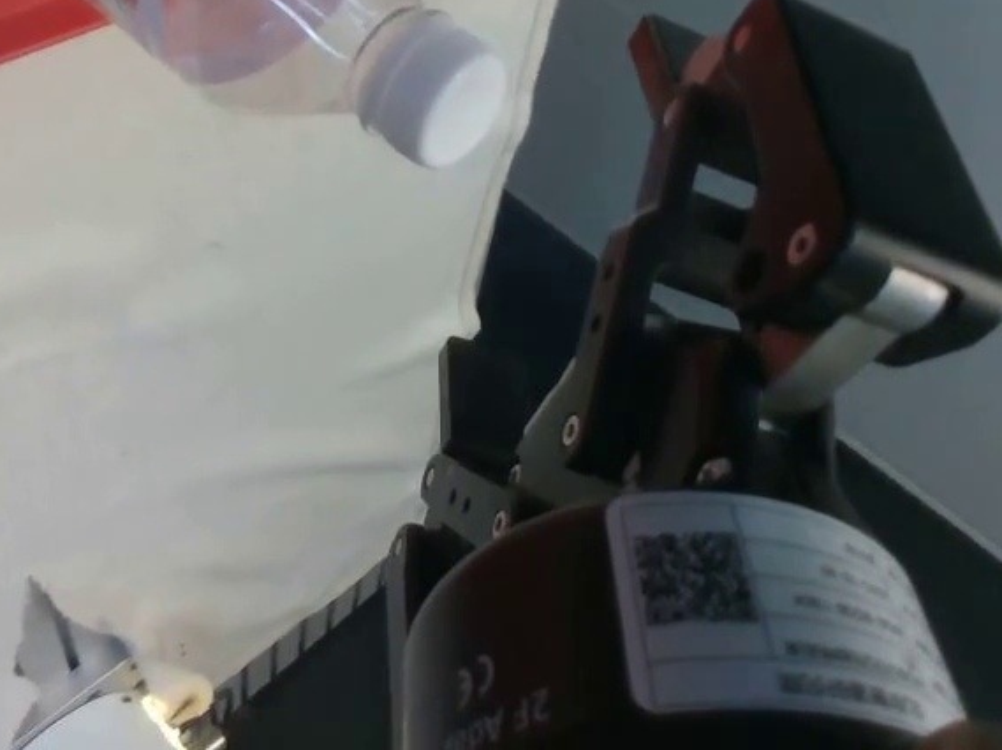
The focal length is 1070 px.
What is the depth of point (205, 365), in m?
0.675
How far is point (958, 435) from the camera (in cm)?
125.3
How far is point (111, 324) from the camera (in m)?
0.583
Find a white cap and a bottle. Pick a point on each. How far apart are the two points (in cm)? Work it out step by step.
White cap: at (432, 94), depth ≈ 23.9 cm
Bottle: at (284, 9), depth ≈ 24.9 cm
Offset across the image ≈ 4.0 cm
Depth offset = 24.9 - 23.9 = 1.0 cm
Total distance = √(offset across the image² + depth offset²) = √(4.0² + 1.0²) = 4.1 cm
